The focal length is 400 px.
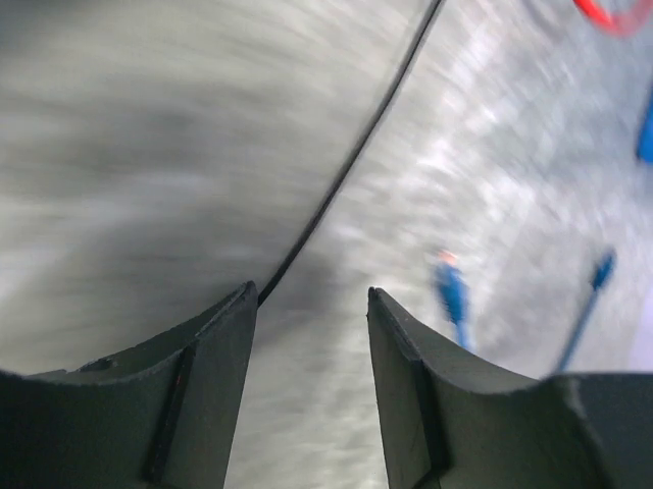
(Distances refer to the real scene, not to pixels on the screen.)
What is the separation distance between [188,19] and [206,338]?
9.0 centimetres

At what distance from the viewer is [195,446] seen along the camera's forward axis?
8.7 cm

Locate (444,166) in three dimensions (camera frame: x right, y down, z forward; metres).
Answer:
(0.060, -0.041, 0.202)

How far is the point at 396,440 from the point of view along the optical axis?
9.2cm

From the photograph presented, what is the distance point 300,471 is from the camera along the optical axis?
0.199 meters

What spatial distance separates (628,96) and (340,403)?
0.333 metres

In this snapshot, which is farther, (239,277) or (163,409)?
(239,277)

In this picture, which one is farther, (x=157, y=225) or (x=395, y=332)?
(x=157, y=225)

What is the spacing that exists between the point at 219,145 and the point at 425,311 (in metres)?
0.151

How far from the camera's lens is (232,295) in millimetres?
130

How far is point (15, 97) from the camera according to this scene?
3.78 inches

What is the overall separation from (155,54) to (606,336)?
556 mm

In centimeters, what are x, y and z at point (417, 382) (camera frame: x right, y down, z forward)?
(1.7, 2.4, 7.2)

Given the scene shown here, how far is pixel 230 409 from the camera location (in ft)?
0.385

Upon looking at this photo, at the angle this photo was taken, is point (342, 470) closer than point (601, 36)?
Yes

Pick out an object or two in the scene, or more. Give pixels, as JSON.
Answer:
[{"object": "red cable", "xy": [607, 14]}, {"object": "thin black cord", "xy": [357, 152]}]

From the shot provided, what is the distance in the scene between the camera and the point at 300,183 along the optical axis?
15.3 cm

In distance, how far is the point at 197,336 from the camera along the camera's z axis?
0.093 metres
